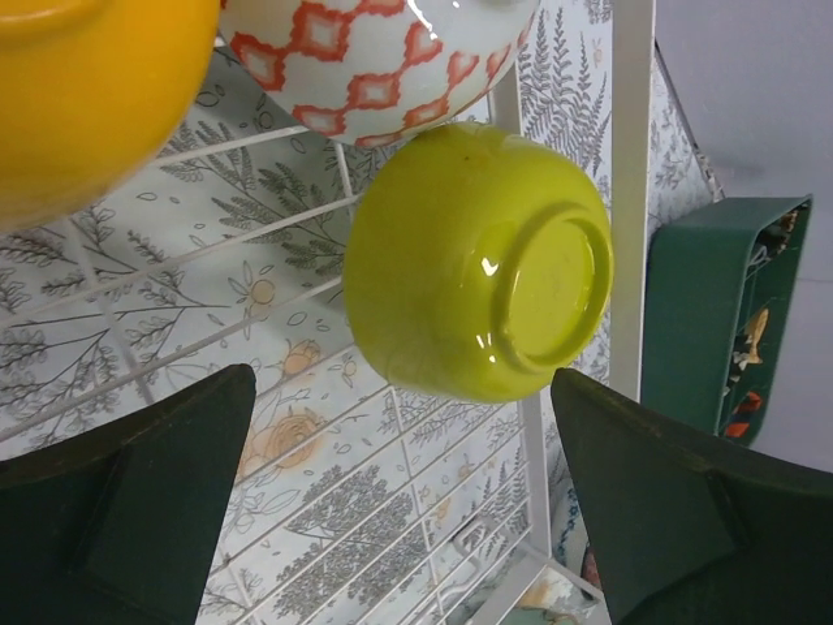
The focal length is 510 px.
Does the yellow-green bowl at 478,261 fit in 4cm of space side to side?
no
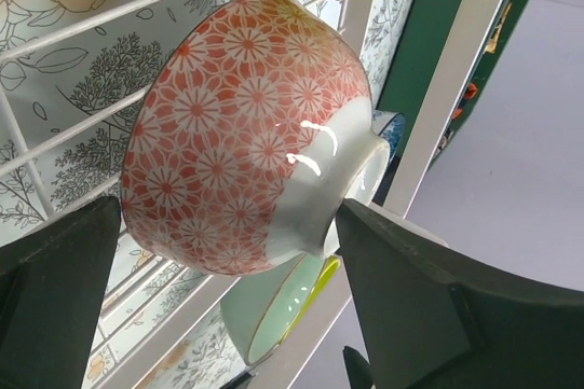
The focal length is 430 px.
Does the pink-red patterned bowl at 252,142 fit in 10cm of space side to side?
yes
